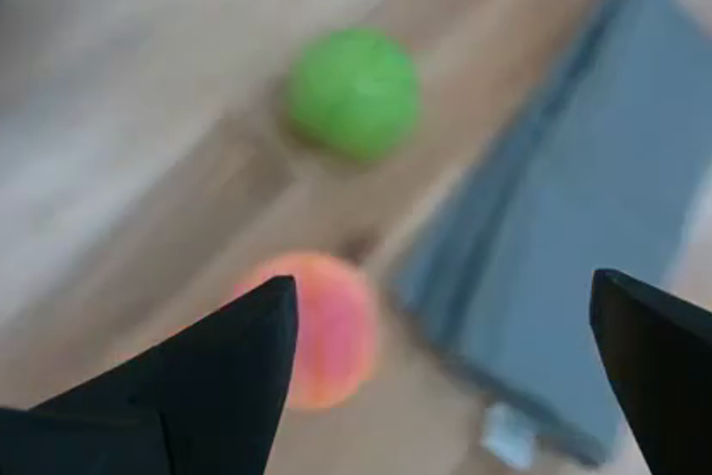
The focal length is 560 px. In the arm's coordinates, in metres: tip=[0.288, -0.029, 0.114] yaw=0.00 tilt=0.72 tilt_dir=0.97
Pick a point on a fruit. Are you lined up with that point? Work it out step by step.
Fruit: pixel (317, 322)
Going straight down, the gripper lands at: (316, 308)
Gap right in the image ≈ 0.000 m
Gap up in the image ≈ -0.005 m
Image right, in the arm's axes = (cos(yaw), sin(yaw)) = (cos(0.00), sin(0.00)) = (1.000, 0.000)
Image up, in the arm's axes = (-sin(yaw), cos(yaw)) = (0.000, 1.000)
Move = gap right · image right + gap up · image up = 0.000 · (1.000, 0.000) + (-0.005) · (0.000, 1.000) = (0.000, -0.005) m
New position = tip + move = (0.288, -0.029) + (0.000, -0.005) = (0.288, -0.034) m
Length of the move = √(0.000² + (-0.005)²) = 0.005 m
Lined up (within 0.02 m)? 0.005 < 0.02, so yes
